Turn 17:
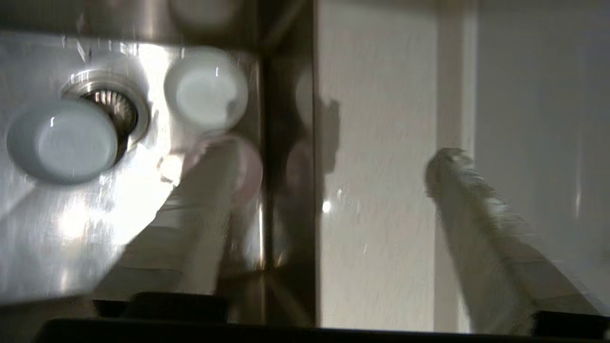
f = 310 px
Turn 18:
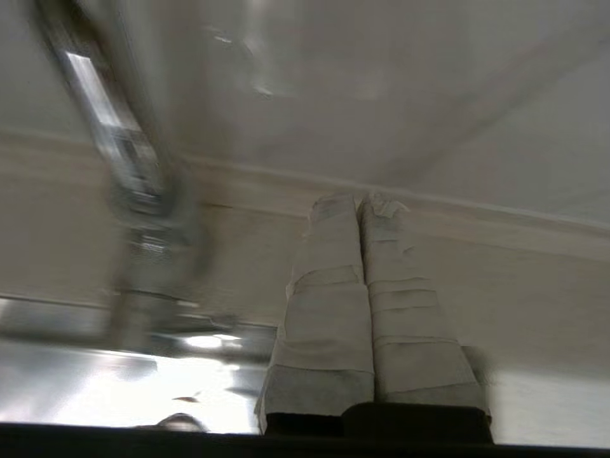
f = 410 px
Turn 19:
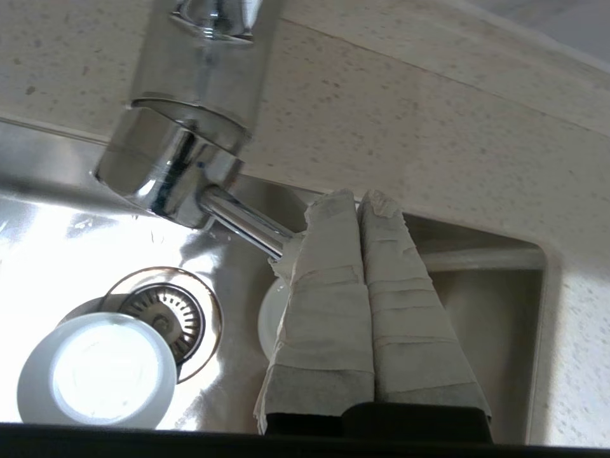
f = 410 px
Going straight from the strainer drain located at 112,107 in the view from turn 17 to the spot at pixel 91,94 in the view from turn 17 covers 3.2 centimetres.
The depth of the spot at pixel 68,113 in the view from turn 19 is 19.0 centimetres.
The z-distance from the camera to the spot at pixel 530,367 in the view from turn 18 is 33.2 centimetres.
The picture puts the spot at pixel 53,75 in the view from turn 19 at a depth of 18.8 centimetres.
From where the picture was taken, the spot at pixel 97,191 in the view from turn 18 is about 32.6 centimetres away.
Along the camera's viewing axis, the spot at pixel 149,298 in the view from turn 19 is 41.4 centimetres out.
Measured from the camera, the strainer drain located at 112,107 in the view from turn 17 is 46.1 centimetres away.
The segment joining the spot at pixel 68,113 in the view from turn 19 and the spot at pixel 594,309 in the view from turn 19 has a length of 34.9 centimetres.
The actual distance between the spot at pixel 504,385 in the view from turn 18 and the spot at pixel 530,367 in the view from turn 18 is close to 2.8 centimetres.
